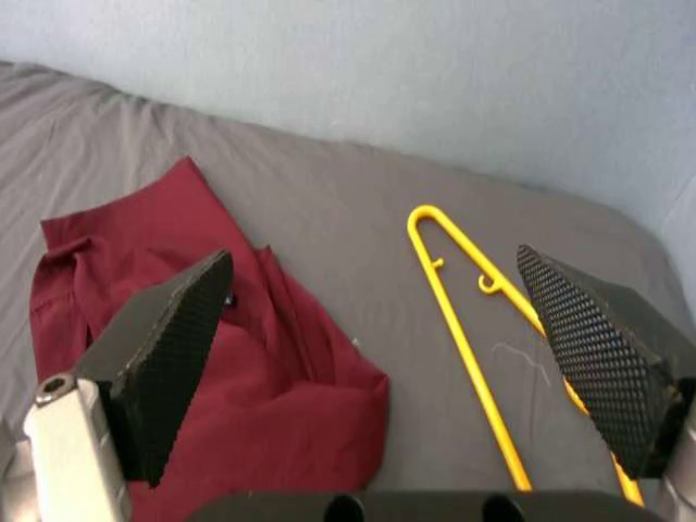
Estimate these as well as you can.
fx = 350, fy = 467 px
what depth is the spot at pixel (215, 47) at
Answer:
Approx. 574 millimeters
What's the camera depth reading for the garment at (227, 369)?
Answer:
Approx. 326 millimeters
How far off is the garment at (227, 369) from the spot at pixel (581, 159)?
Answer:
Approx. 481 millimeters
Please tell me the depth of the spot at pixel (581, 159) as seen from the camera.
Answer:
Approx. 467 millimeters
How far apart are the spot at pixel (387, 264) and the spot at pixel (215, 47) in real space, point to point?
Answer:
Approx. 401 millimeters
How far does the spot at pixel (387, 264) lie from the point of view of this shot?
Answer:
Approx. 425 millimeters
